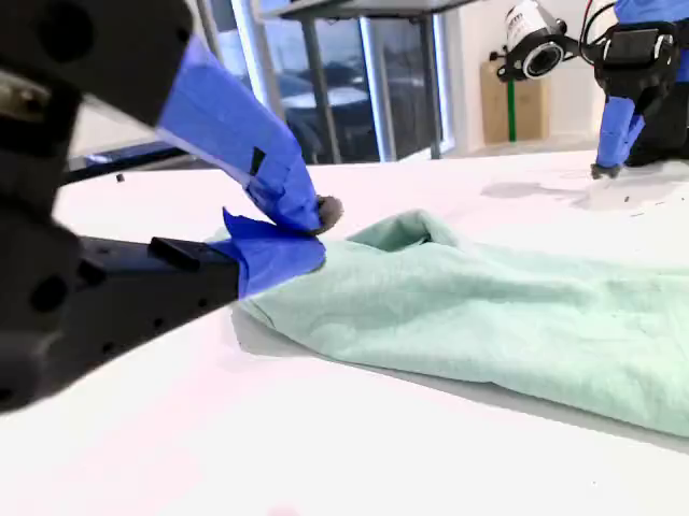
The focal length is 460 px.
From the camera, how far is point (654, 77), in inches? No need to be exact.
14

